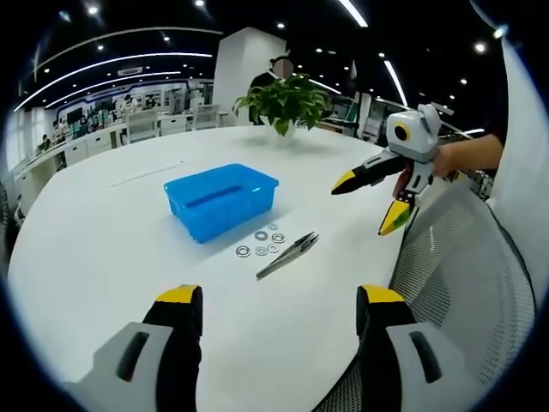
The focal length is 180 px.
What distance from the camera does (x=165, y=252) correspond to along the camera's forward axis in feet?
0.673

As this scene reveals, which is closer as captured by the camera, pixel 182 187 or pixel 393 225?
pixel 393 225

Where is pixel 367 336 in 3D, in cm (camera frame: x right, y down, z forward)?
(4.3, 6.3, 6.3)

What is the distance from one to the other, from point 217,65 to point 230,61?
1.612 feet

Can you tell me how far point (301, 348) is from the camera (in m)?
0.129

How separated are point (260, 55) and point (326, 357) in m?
3.979

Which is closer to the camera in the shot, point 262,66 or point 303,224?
point 303,224

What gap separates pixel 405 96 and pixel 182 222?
5920 mm

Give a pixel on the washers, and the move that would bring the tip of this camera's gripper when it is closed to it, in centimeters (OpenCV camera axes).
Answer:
(261,251), offset (-2.6, 0.2, 12.2)

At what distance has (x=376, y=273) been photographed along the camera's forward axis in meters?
0.216

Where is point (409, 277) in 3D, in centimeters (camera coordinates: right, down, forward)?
(23.9, 13.0, 24.7)

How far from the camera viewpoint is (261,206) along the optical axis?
12.00 inches

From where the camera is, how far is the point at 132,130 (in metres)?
1.622

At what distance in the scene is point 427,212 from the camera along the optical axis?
0.294 metres

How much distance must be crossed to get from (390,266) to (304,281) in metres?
0.144

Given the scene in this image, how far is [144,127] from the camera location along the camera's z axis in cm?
174.2

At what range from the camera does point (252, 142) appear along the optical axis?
0.792m

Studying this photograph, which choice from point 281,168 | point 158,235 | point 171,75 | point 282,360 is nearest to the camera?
point 282,360
